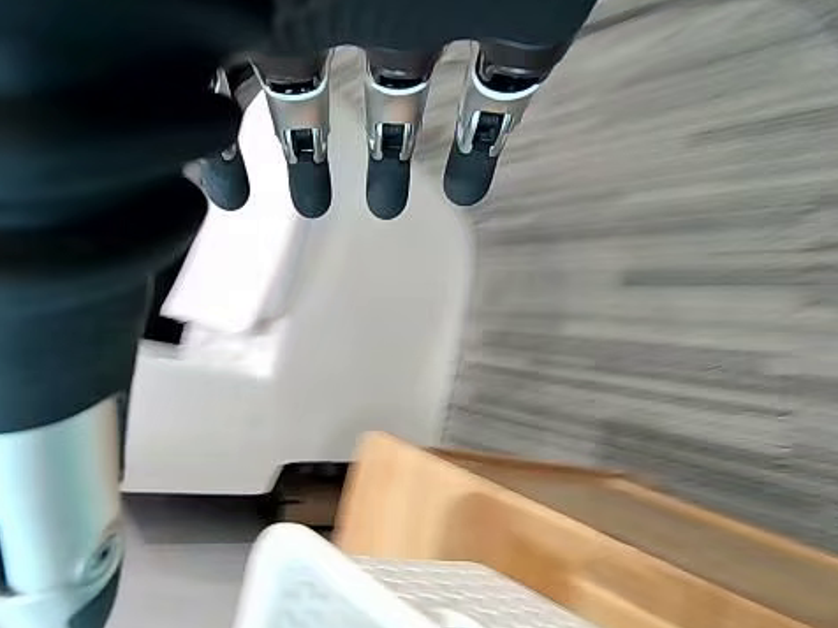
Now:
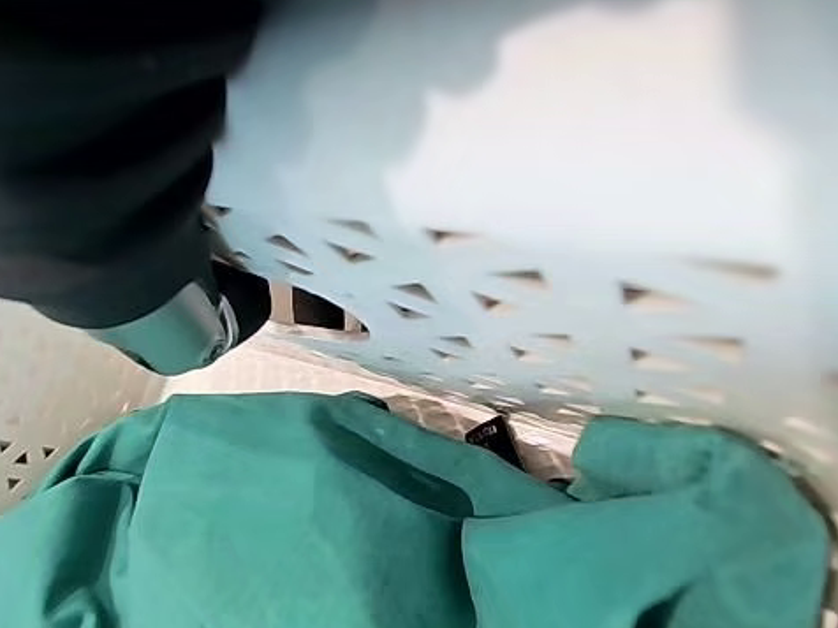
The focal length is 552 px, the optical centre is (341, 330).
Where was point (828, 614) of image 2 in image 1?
out of view
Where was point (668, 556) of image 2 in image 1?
out of view
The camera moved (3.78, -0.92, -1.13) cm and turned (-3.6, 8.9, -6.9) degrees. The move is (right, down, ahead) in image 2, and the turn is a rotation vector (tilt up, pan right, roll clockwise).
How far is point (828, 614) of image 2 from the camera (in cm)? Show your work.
Match in image 1: out of view, so can't triangulate
Depth by eye ≈ 9.8 cm
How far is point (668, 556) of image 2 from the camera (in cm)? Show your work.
Match in image 1: out of view, so can't triangulate
Depth by eye ≈ 9.8 cm
